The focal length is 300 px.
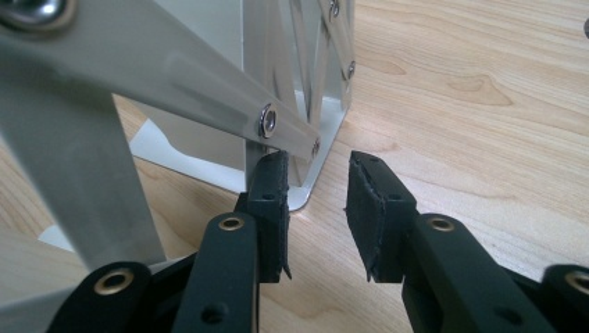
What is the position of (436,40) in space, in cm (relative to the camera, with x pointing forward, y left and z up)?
(21.8, -10.4, 9.1)

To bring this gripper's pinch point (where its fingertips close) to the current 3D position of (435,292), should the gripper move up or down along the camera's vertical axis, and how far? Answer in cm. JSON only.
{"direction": "down", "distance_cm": 1.8}

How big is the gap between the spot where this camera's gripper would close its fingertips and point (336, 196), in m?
0.061

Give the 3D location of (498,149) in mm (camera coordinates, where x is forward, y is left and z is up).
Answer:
(171, -116, 10)

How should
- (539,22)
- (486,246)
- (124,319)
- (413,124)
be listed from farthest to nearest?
(539,22), (413,124), (486,246), (124,319)

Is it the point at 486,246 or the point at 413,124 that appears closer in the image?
the point at 486,246

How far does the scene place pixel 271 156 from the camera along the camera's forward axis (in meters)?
0.098

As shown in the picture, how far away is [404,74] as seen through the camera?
207mm

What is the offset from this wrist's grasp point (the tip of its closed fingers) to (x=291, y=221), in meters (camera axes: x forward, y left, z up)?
(0.055, 0.010, -0.024)

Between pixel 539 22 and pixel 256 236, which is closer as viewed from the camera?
pixel 256 236

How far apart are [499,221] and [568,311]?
0.113 metres

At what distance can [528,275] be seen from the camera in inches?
5.43

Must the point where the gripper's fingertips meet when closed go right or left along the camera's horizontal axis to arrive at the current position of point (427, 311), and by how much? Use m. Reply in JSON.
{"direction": "right", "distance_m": 0.020}

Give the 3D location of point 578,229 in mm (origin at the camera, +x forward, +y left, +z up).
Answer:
(144, -137, -31)

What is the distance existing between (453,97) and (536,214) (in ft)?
0.270

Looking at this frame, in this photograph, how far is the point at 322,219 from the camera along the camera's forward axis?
16.5cm

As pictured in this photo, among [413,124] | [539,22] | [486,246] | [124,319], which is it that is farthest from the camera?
[539,22]

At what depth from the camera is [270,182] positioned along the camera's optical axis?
8.3 cm

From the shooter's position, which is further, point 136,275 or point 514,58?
point 514,58

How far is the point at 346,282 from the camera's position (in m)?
0.148

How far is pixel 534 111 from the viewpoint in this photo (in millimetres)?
179

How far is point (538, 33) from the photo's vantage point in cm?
20.7

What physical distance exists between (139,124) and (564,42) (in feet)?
0.984

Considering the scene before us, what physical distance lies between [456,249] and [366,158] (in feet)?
0.140

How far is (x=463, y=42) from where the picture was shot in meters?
0.214

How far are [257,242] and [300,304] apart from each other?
9.4 cm

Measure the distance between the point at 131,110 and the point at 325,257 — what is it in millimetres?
184
